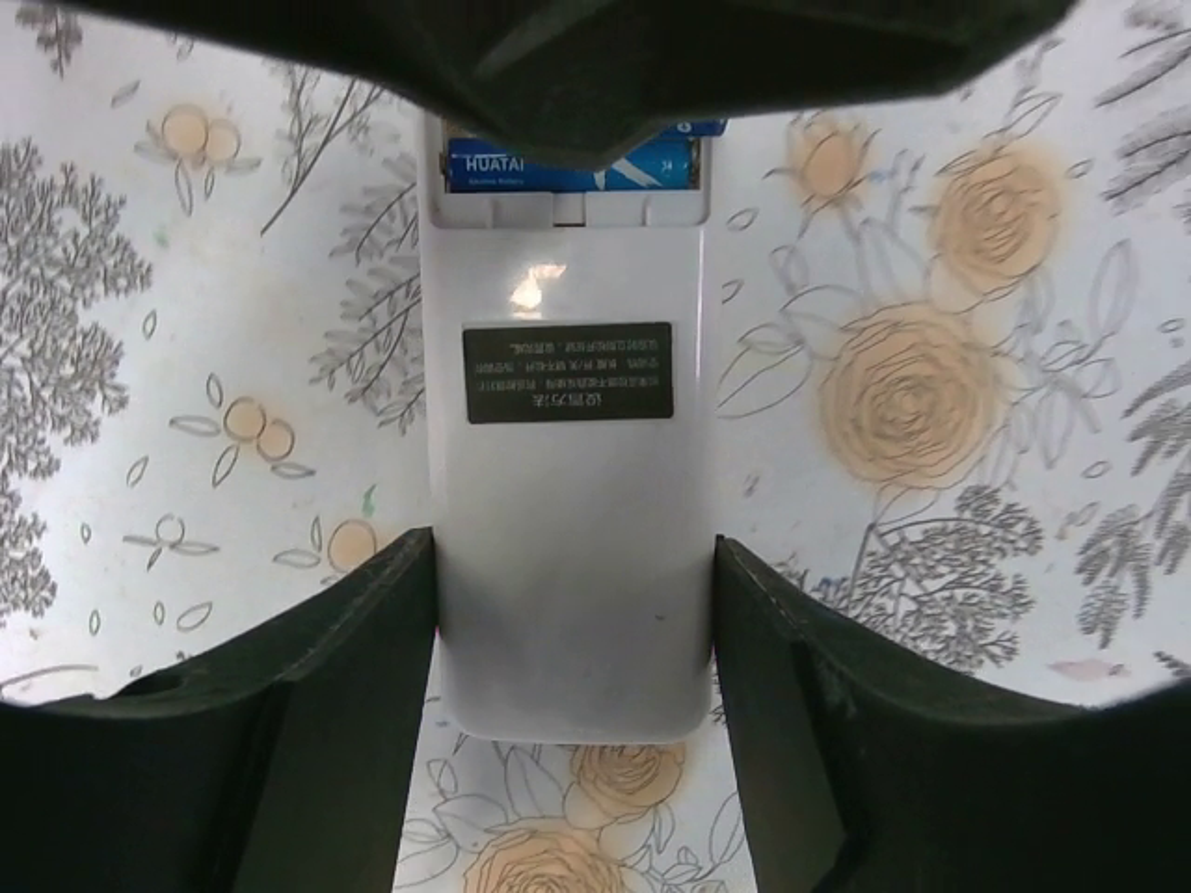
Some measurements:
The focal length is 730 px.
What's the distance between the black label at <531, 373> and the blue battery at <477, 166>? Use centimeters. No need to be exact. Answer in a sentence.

The black label at <531, 373> and the blue battery at <477, 166> sit about 4 cm from each other.

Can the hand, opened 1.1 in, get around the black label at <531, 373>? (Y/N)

Y

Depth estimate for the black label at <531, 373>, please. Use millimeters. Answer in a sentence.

The distance from the camera to the black label at <531, 373> is 128 mm.

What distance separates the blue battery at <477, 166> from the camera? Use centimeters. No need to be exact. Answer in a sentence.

In camera coordinates, the blue battery at <477, 166> has a depth of 12 cm.

